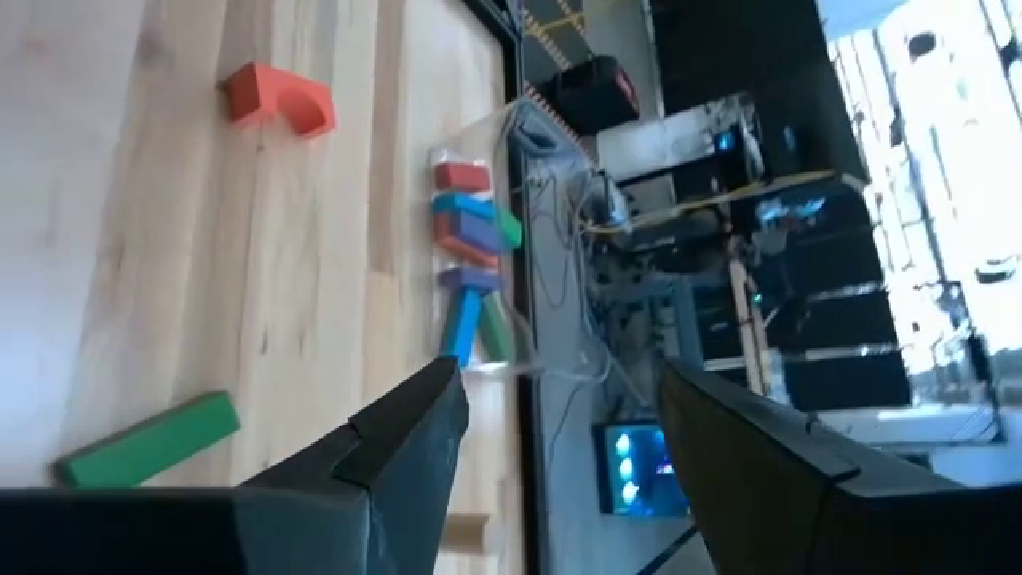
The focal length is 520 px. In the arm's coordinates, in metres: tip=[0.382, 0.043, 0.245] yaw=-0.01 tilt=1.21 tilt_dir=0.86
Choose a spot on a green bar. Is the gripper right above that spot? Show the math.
Green bar: pixel (115, 463)
Spot straight below the gripper: (57, 455)
Gap right in the image ≈ 0.018 m
Gap up in the image ≈ -0.003 m
Image right, in the arm's axes = (cos(yaw), sin(yaw)) = (cos(-0.01), sin(-0.01)) = (1.000, -0.010)
Image up, in the arm's axes = (-sin(yaw), cos(yaw)) = (0.010, 1.000)
Move = gap right × image right + gap up × image up = 0.018 × (1.000, -0.010) + (-0.003) × (0.010, 1.000) = (0.018, -0.003) m
New position = tip + move = (0.382, 0.043) + (0.018, -0.003) = (0.400, 0.040) m
Length of the move = √(0.018² + (-0.003)²) = 0.018 m
Lined up (within 0.02 m)? 0.018 < 0.02, so yes
